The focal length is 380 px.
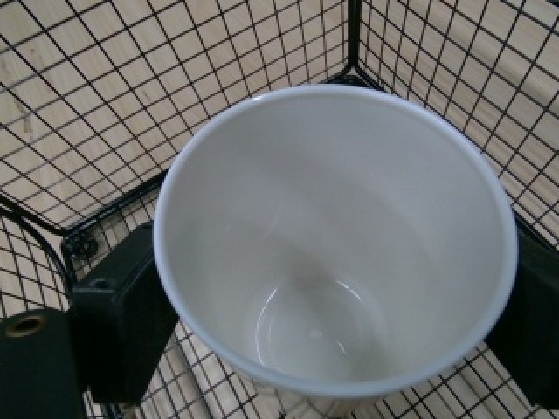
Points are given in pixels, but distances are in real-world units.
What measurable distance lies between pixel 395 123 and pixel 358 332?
0.071 metres

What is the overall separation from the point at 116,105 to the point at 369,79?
0.171m

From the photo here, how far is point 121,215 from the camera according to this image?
21.7 centimetres

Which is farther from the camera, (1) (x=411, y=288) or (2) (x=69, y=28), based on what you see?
(2) (x=69, y=28)

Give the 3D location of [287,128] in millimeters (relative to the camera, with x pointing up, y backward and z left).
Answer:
(19, -87, -2)

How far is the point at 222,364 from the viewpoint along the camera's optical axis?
0.173 meters

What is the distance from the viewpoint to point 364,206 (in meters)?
0.100

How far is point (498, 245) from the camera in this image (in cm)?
6.6

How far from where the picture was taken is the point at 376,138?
3.39 inches

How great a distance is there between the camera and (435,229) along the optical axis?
87mm

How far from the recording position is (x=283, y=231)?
10.9 cm

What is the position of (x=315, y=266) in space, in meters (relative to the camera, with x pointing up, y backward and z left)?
(-0.019, -0.125, -0.012)

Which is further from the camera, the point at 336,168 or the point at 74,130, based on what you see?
the point at 74,130

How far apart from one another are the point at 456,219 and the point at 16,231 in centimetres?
24.3

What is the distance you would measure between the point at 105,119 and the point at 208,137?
0.212 metres

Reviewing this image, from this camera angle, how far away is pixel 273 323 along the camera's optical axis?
5.01 inches

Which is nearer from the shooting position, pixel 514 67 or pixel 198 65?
pixel 514 67

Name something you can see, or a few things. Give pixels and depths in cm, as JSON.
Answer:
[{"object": "empty cup", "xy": [332, 236], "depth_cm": 11.4}]
